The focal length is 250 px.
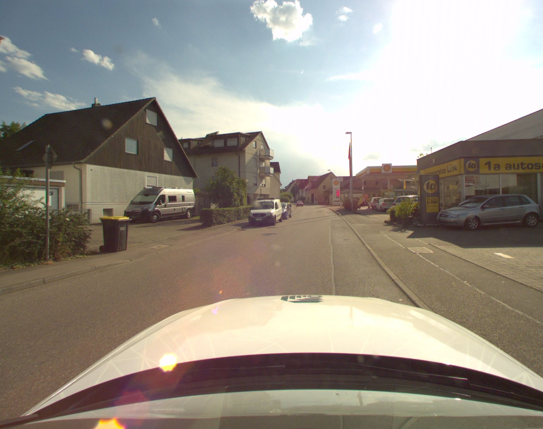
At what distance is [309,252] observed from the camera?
299 inches

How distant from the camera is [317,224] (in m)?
16.3

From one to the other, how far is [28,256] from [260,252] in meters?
5.58

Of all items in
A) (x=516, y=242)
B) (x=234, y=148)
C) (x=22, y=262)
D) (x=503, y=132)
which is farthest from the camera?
(x=234, y=148)

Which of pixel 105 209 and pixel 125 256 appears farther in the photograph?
pixel 105 209

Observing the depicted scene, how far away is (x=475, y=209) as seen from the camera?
10268mm

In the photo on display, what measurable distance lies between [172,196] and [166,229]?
19.6 feet

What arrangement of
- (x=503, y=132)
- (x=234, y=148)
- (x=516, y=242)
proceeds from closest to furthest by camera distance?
(x=516, y=242) < (x=503, y=132) < (x=234, y=148)

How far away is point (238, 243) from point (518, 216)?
39.3ft

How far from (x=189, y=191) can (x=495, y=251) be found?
68.3 ft

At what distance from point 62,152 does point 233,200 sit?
11.9 metres

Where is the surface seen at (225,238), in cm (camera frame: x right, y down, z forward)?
(-191, 102, 1132)

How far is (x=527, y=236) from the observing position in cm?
831

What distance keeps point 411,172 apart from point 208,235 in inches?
1072

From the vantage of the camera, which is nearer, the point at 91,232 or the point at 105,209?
the point at 91,232

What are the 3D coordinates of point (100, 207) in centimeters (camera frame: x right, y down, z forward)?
(-1152, -49, 1869)

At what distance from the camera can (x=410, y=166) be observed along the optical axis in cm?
2950

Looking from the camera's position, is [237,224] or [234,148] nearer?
[237,224]

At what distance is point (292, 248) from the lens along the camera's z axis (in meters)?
8.60

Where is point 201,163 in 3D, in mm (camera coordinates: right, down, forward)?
(-10258, -7634, 38890)

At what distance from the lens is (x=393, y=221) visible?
574 inches

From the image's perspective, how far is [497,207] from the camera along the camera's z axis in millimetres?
10107

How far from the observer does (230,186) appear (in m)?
20.7
